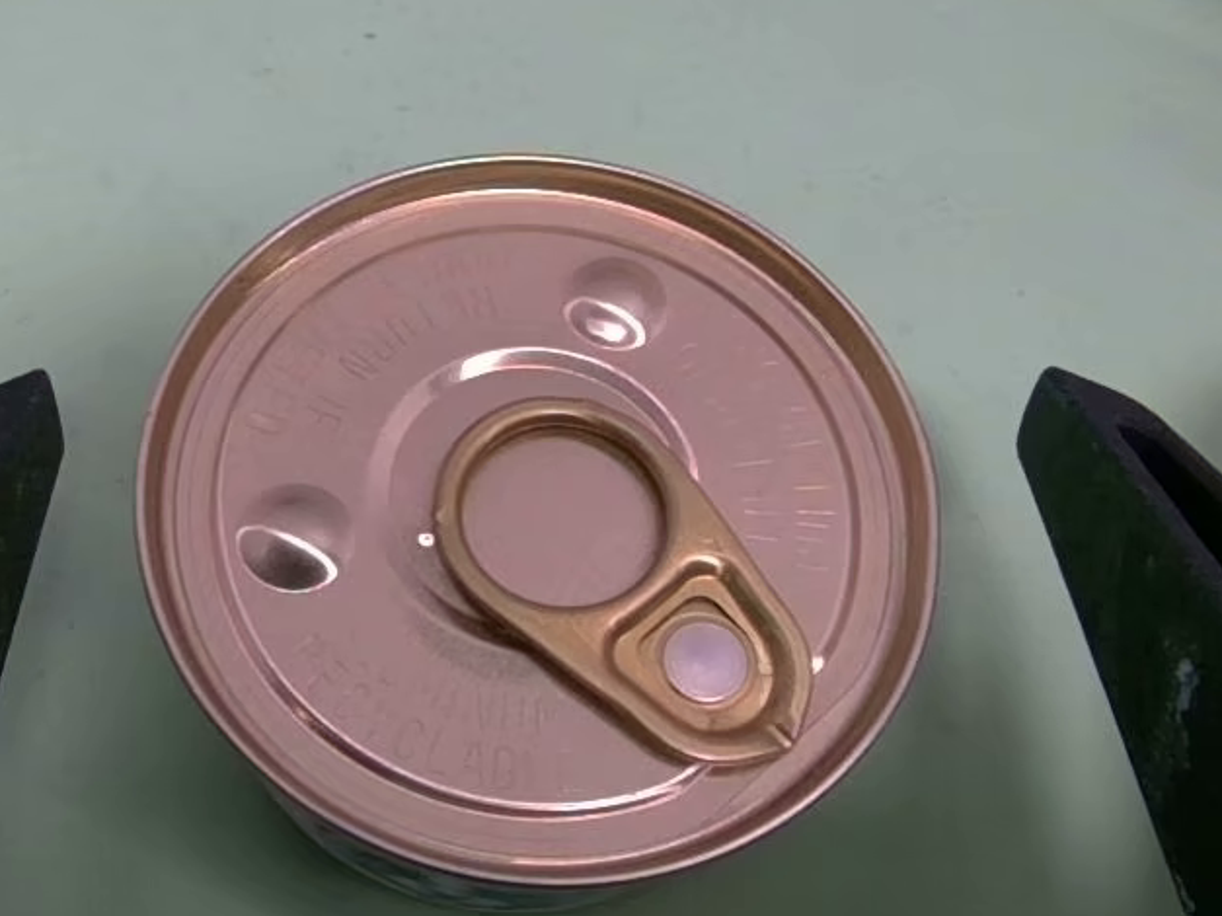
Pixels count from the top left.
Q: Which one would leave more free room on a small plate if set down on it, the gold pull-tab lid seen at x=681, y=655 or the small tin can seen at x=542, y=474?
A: the gold pull-tab lid
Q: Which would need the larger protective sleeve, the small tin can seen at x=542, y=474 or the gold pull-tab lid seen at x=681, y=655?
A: the small tin can
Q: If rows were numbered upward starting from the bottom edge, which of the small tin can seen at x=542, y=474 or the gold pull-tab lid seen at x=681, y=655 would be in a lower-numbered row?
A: the gold pull-tab lid
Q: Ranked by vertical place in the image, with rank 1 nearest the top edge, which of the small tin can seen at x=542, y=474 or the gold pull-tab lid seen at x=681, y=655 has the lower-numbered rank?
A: the small tin can
